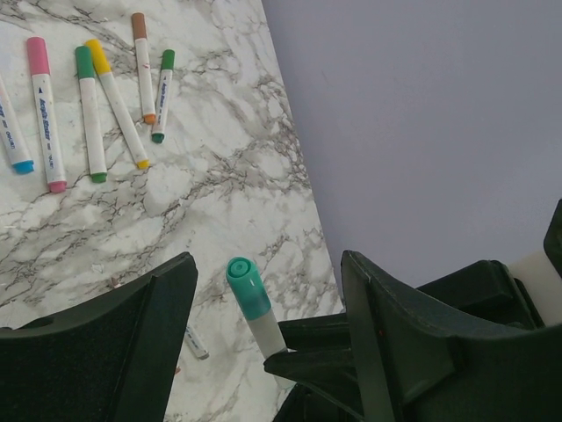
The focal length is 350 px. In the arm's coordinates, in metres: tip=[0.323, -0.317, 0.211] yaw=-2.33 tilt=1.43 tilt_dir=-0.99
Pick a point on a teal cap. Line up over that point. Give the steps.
Teal cap: at (248, 288)
Spot straight below the gripper: (33, 302)
Error right in the picture ≈ -0.011 m, after correcting for the viewing angle (in raw pixels, the point is right of the landing spot)
Error up in the picture ≈ -0.015 m, after correcting for the viewing angle (in raw pixels, the point is above the landing spot)
Picture right, in the arm's axes = (cos(yaw), sin(yaw)) = (cos(-2.33), sin(-2.33)) = (-0.688, -0.725)
Picture up, in the arm's axes = (-sin(yaw), cos(yaw)) = (0.725, -0.688)
Move = error right * picture right + error up * picture up = -0.011 * (-0.688, -0.725) + (-0.015) * (0.725, -0.688) = (-0.003, 0.018) m
Target = tip + move = (0.323, -0.317) + (-0.003, 0.018) = (0.320, -0.299) m
Length of the move = sqrt((-0.003)^2 + 0.018^2) = 0.018 m
Lined up to begin with (within 0.02 m)? 0.018 < 0.02, so yes
